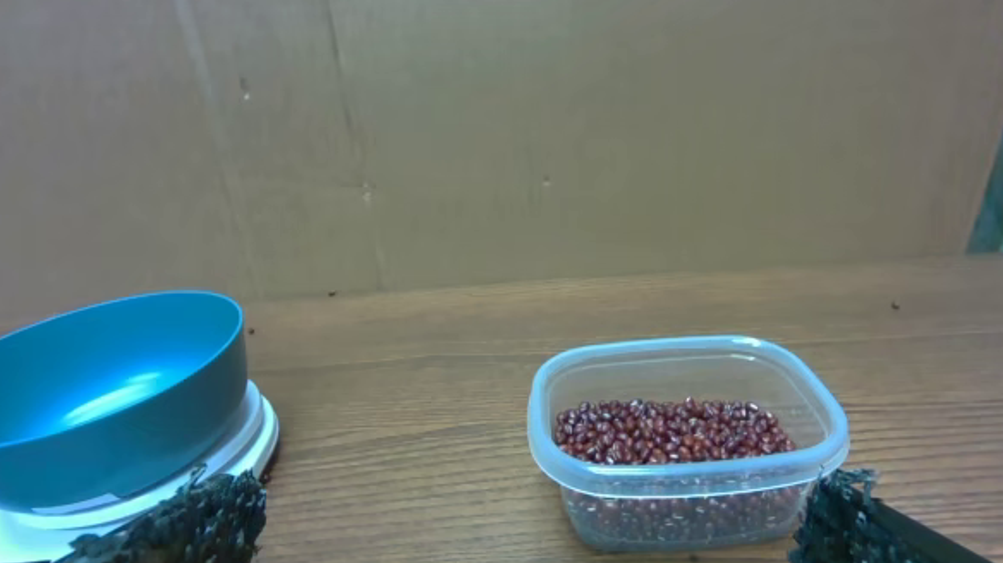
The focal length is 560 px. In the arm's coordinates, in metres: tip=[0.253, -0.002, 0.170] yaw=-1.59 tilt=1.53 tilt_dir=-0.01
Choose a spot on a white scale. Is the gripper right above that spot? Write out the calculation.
White scale: at (31, 536)
Where the gripper would land: below the image
Error right in the image ≈ -0.292 m
Error up in the image ≈ 0.143 m
Image right, in the arm's axes = (cos(yaw), sin(yaw)) = (cos(-1.59), sin(-1.59)) = (-0.019, -1.000)
Image up, in the arm's axes = (-sin(yaw), cos(yaw)) = (1.000, -0.019)
Move = error right × image right + error up × image up = -0.292 × (-0.019, -1.000) + 0.143 × (1.000, -0.019) = (0.149, 0.289) m
Goal = tip + move = (0.253, -0.002) + (0.149, 0.289) = (0.402, 0.287) m
Distance to move = √(0.149² + 0.289²) = 0.325 m
Lined up (within 0.02 m)? 0.325 ≥ 0.02, so no
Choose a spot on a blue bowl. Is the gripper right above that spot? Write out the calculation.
Blue bowl: at (119, 378)
Where the gripper would land: below the image
Error right in the image ≈ -0.309 m
Error up in the image ≈ 0.254 m
Image right, in the arm's axes = (cos(yaw), sin(yaw)) = (cos(-1.59), sin(-1.59)) = (-0.019, -1.000)
Image up, in the arm's axes = (-sin(yaw), cos(yaw)) = (1.000, -0.019)
Move = error right × image right + error up × image up = -0.309 × (-0.019, -1.000) + 0.254 × (1.000, -0.019) = (0.260, 0.304) m
Goal = tip + move = (0.253, -0.002) + (0.260, 0.304) = (0.513, 0.302) m
Distance to move = √(0.260² + 0.304²) = 0.400 m
Lined up (within 0.02 m)? 0.400 ≥ 0.02, so no
